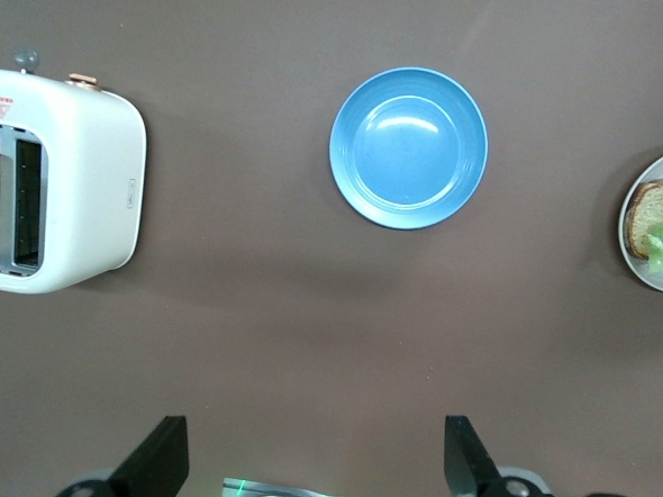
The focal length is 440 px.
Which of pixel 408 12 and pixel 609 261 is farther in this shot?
pixel 609 261

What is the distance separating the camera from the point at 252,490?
0.691 meters

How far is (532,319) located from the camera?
0.611m

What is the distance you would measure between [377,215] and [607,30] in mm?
366

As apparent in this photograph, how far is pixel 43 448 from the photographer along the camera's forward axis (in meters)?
0.694

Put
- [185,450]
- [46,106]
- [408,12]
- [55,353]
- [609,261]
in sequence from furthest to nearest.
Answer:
[55,353]
[609,261]
[408,12]
[46,106]
[185,450]

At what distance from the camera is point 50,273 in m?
0.459

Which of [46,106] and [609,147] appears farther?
[609,147]

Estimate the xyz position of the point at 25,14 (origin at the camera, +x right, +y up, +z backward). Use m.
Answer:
(-0.386, 0.296, -0.568)

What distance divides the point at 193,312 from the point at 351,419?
286mm

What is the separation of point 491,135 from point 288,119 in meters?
0.267

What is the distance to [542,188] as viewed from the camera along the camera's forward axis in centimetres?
57.6

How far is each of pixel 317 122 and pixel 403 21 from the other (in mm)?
163

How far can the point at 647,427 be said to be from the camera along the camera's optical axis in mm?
634

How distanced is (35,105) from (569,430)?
0.798m

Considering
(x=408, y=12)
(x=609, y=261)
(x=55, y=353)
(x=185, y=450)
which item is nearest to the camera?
(x=185, y=450)

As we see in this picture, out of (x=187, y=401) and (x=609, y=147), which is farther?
(x=187, y=401)

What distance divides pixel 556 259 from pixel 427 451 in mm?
349

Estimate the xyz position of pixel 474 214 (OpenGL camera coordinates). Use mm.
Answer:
(195, 46, -587)

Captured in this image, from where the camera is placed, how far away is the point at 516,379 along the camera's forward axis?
630mm

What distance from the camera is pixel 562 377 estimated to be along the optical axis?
2.052ft

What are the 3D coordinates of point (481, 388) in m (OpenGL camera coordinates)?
(0.224, -0.209, -0.635)

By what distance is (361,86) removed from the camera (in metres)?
0.537
